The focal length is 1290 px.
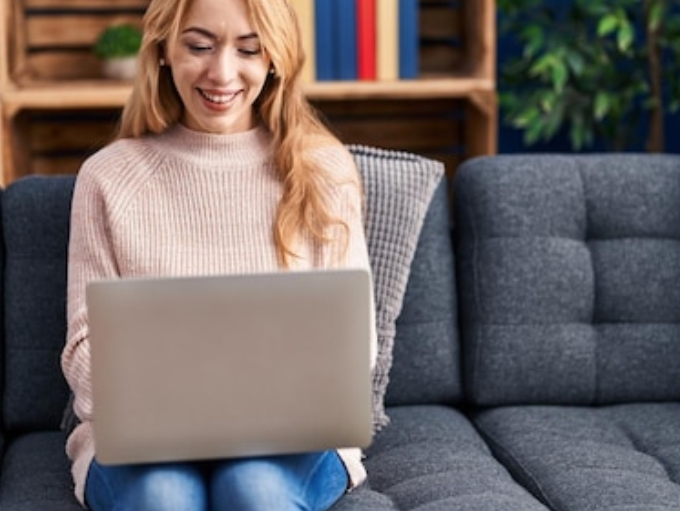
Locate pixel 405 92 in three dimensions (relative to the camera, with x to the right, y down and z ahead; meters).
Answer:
(0.15, -0.38, 2.97)

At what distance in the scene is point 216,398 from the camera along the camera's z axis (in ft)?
4.49

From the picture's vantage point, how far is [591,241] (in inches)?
80.1

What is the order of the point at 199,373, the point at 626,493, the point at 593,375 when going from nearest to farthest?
the point at 199,373, the point at 626,493, the point at 593,375

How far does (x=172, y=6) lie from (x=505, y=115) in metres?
1.41

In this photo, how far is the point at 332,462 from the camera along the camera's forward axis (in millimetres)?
1596

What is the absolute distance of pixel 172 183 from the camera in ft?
5.78

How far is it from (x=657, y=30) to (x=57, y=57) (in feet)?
4.82

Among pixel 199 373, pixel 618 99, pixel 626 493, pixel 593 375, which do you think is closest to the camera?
pixel 199 373

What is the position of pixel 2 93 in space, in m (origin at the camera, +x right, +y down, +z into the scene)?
(-0.76, -0.36, 2.88)

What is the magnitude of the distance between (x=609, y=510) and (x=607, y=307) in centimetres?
50

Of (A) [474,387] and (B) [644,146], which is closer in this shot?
(A) [474,387]

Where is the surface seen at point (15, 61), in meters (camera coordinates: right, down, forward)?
(-0.77, -0.46, 3.03)

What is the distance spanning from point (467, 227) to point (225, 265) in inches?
18.5

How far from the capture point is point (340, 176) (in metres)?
1.80

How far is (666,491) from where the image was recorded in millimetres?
1628

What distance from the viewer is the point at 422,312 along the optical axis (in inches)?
77.8

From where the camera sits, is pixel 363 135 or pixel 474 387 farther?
pixel 363 135

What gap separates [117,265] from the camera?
171 centimetres

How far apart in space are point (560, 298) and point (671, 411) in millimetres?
235

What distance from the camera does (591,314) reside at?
6.59 ft

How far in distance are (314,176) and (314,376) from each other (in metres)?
0.45

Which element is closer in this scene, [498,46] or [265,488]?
[265,488]
